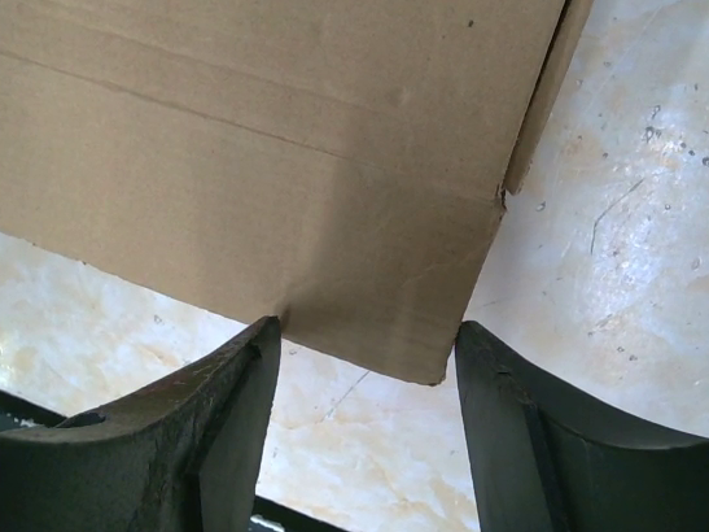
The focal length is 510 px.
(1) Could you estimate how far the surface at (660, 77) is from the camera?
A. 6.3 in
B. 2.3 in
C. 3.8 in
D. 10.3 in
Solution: A
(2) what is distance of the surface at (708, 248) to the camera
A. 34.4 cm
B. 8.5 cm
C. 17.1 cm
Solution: C
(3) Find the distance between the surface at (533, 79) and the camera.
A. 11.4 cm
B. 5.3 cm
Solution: A
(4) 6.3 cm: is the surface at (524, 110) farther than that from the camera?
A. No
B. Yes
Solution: B
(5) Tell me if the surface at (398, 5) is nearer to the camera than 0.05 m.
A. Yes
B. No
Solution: B
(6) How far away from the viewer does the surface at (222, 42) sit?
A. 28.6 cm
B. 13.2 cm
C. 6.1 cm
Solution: B
